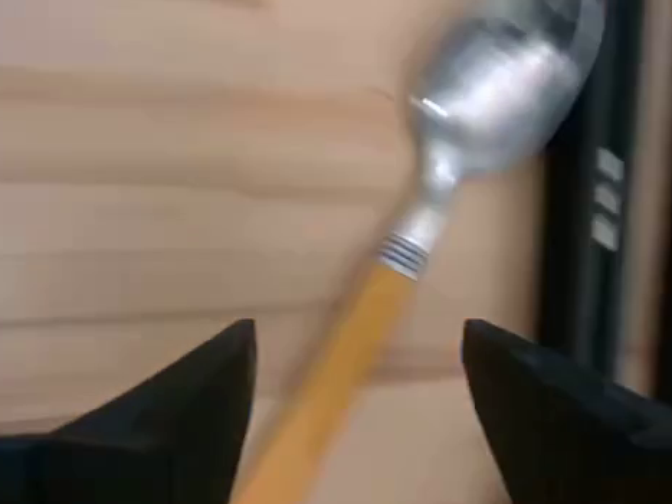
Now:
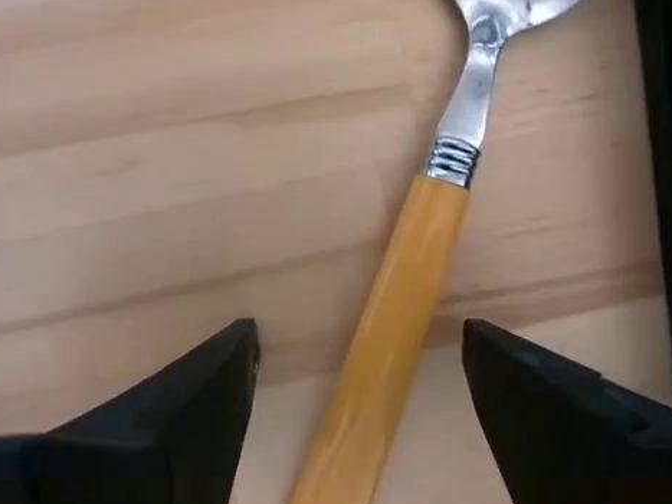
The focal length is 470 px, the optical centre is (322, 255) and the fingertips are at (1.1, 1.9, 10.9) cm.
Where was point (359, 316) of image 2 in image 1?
[311, 356]
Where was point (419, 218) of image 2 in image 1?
[376, 293]
